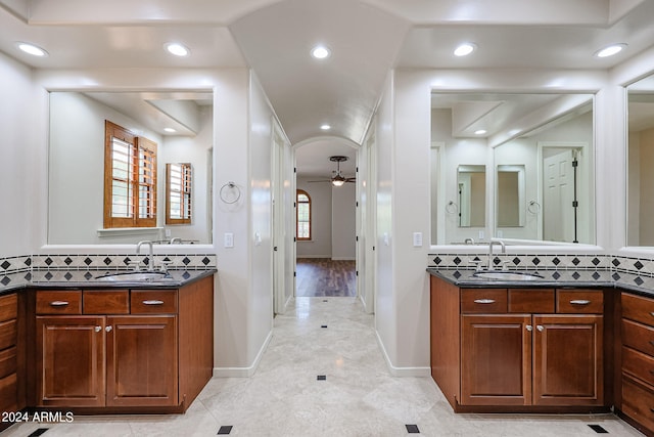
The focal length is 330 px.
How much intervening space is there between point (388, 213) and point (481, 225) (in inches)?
33.1

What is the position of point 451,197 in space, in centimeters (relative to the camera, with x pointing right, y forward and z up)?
(108, 283, 19)

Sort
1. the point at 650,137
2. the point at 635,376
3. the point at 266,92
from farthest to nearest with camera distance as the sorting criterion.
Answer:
the point at 266,92, the point at 650,137, the point at 635,376

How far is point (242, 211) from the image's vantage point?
266 cm

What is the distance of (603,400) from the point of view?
211cm

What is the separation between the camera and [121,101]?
272 cm

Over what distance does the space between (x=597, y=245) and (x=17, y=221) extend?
4515 mm

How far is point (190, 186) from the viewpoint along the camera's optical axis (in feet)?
9.11

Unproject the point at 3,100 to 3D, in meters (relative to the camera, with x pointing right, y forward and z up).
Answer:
(-2.34, 2.36, 0.85)

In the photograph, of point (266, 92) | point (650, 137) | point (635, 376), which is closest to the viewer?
point (635, 376)

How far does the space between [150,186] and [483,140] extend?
9.75ft

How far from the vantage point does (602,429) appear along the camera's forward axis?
6.55ft

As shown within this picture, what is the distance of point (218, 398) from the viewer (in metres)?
2.35

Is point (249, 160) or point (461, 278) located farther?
point (249, 160)

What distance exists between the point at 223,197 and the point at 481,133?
2.34m

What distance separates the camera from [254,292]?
288 cm

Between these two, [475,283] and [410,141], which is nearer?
[475,283]

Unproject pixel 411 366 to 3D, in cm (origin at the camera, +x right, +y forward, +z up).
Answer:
(69, 267, -121)

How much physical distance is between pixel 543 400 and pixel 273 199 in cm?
316

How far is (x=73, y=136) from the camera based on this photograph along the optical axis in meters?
2.67

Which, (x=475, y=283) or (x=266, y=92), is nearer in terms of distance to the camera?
(x=475, y=283)

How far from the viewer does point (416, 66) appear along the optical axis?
2.62 metres

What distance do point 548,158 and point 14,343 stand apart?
4.20 meters
